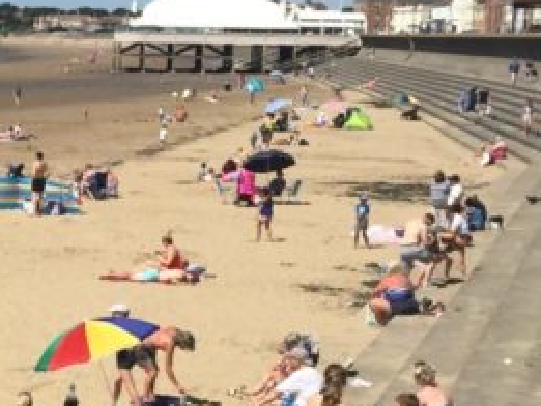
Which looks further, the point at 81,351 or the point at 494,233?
the point at 494,233

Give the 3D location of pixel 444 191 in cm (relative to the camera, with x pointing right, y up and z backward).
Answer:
(257, 17, -2076)

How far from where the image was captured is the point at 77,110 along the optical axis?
52019 millimetres

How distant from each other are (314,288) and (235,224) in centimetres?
564

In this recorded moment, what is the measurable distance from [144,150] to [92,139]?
3.61 m

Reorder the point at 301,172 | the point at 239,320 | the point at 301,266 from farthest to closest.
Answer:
the point at 301,172
the point at 301,266
the point at 239,320

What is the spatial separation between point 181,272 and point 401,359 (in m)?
5.78

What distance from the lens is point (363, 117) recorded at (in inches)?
1731

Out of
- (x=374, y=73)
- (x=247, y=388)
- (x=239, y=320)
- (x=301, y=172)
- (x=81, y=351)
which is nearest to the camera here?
(x=81, y=351)

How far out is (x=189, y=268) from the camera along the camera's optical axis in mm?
18329

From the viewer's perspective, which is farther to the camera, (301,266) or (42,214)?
(42,214)

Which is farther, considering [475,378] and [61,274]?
[61,274]

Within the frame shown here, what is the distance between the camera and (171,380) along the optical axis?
12.5 meters

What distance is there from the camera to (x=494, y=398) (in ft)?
34.6

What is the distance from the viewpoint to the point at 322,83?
251 feet

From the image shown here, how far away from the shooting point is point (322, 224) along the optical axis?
23.6 metres

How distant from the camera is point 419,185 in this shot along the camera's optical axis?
1156 inches

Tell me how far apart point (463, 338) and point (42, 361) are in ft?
13.2

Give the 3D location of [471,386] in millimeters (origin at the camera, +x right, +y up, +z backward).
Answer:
(1562, -1428, -10881)

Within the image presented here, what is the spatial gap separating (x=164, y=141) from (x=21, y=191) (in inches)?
561

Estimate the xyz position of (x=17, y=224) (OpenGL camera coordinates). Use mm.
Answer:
(-4146, -356, -22631)

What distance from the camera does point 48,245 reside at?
68.1 ft

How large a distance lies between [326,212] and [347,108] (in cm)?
2060
